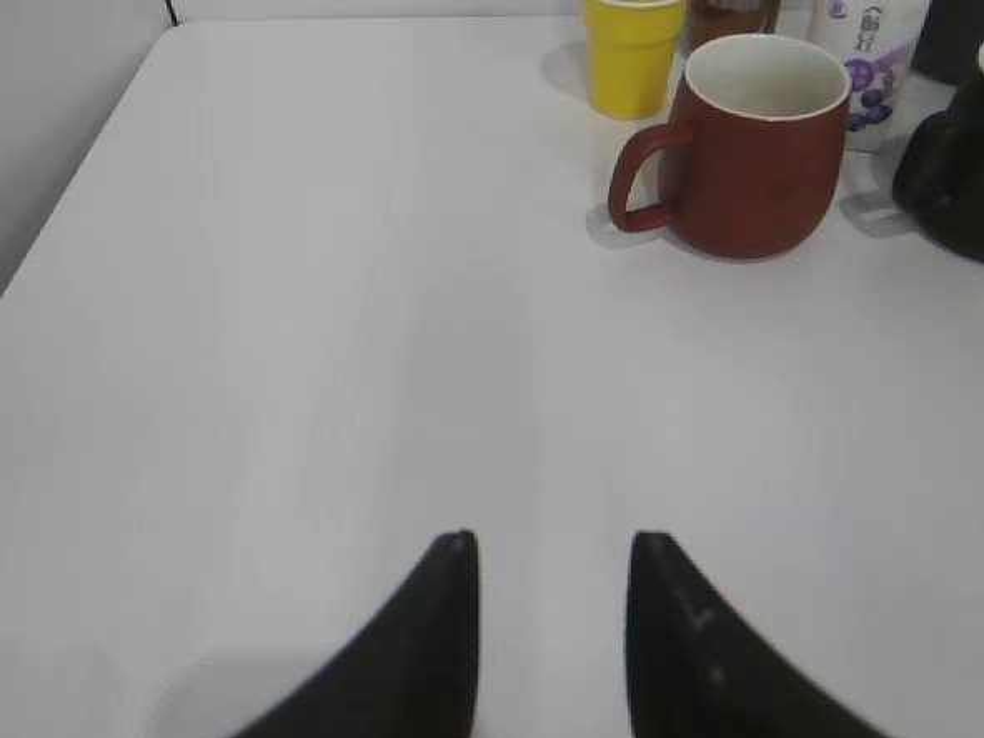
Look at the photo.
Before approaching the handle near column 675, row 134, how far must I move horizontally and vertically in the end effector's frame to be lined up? right: 0.061 m, up: 0.042 m
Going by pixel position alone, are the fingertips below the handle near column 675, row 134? yes
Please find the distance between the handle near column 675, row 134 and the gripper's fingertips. 0.306 m
